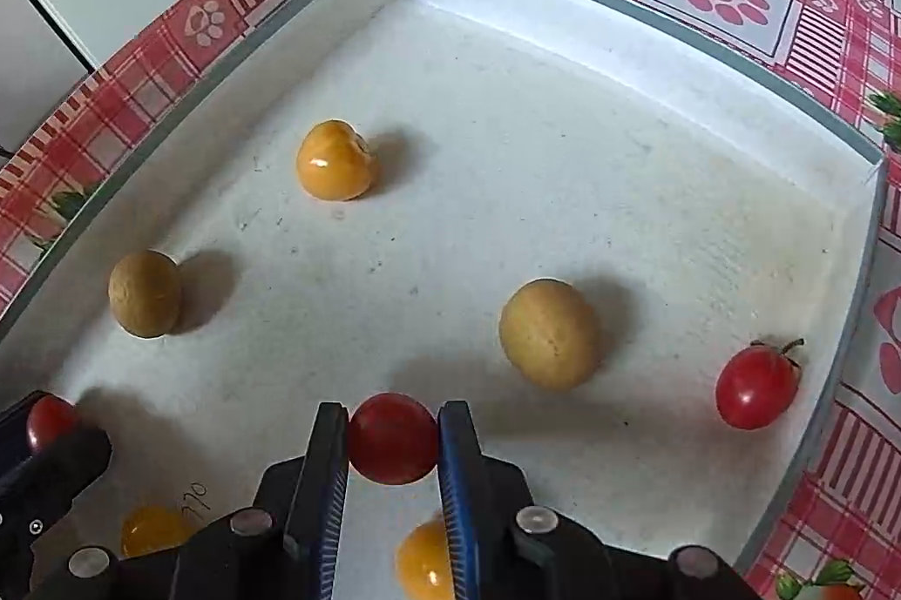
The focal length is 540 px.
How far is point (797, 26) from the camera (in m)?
0.176
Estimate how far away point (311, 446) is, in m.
0.101
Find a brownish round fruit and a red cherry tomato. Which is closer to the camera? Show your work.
Brownish round fruit: at (143, 286), depth: about 15.3 cm
Red cherry tomato: at (395, 443), depth: about 11.5 cm
Depths: 11.5 < 15.3
Answer: red cherry tomato
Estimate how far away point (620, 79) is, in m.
0.174
